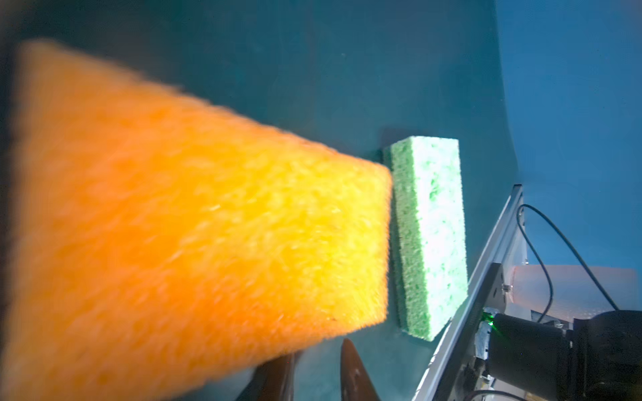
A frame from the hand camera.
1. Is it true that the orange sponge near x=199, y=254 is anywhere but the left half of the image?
no
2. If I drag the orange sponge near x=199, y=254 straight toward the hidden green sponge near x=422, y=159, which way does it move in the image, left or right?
right
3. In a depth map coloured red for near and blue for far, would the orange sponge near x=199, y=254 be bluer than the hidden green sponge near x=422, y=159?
no
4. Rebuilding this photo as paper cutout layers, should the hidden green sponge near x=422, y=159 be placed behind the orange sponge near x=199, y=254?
yes
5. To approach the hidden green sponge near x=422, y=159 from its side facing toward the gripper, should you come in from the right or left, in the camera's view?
left
